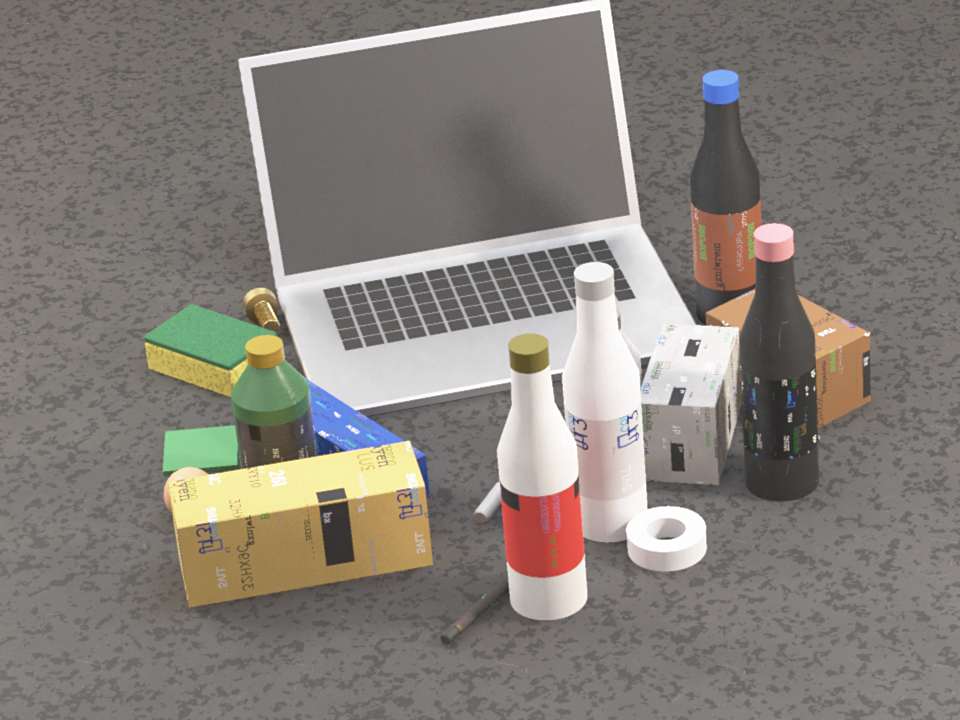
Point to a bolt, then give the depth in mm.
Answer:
(262, 308), 2914 mm

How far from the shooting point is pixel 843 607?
8.208ft

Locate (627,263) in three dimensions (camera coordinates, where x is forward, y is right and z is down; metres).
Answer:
(2.953, 0.133, -0.087)

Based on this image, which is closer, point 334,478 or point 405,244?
point 334,478

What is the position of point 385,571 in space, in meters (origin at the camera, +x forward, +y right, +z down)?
(2.585, -0.075, 0.167)

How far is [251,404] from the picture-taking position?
8.610 ft

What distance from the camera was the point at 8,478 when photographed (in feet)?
9.017

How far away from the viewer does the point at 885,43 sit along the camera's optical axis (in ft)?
10.890

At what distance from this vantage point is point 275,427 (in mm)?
2629

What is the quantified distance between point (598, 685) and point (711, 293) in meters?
0.521

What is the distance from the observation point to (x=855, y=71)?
128.78 inches

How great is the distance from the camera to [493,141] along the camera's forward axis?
2.978 metres

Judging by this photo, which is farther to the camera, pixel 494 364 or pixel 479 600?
pixel 494 364

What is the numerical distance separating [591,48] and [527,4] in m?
0.494

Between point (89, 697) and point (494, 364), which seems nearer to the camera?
point (89, 697)

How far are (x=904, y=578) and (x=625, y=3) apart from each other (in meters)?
1.082

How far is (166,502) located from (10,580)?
0.464ft

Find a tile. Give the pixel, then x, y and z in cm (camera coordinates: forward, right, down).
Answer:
[201, 450], at (275.3, -23.4, 7.6)

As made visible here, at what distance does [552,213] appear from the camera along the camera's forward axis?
2.999m
